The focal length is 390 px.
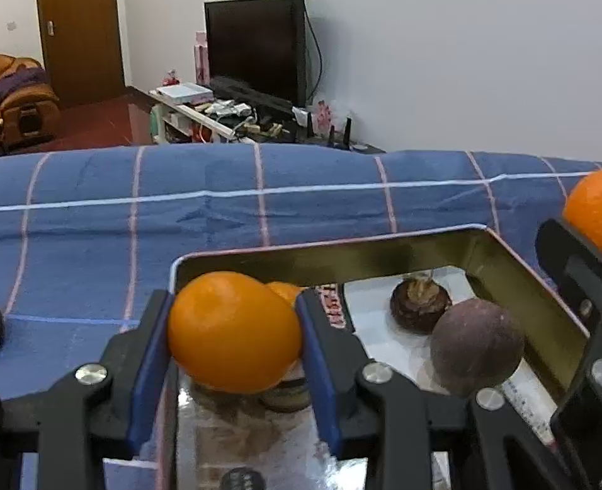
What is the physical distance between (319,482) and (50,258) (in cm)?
22.6

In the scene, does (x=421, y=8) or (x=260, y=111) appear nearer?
(x=421, y=8)

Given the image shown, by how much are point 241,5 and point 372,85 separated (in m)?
0.736

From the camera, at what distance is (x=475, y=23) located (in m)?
0.915

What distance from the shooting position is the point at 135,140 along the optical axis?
267.2cm

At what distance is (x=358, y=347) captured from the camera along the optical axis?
9.5 cm

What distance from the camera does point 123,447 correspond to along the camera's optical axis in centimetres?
6.3

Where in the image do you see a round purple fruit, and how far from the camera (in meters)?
(477, 347), 0.163 meters

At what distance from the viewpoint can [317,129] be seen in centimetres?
137.8

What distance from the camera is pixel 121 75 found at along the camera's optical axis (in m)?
3.636

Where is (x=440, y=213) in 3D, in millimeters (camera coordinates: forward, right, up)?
(272, 104, 21)

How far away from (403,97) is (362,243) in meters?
1.171

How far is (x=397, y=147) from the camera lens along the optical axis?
4.381 ft

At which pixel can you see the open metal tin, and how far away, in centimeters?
[527,276], 20.1 centimeters

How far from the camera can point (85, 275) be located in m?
0.231

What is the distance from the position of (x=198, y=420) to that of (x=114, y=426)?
114 millimetres

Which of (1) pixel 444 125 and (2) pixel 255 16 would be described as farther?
(2) pixel 255 16

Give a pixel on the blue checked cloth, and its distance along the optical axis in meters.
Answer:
(55, 227), 0.238 meters

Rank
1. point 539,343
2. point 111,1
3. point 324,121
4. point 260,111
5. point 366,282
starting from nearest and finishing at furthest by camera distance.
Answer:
point 539,343
point 366,282
point 324,121
point 260,111
point 111,1

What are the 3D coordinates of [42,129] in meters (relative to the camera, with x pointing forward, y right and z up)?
(2.494, -2.059, 0.903)
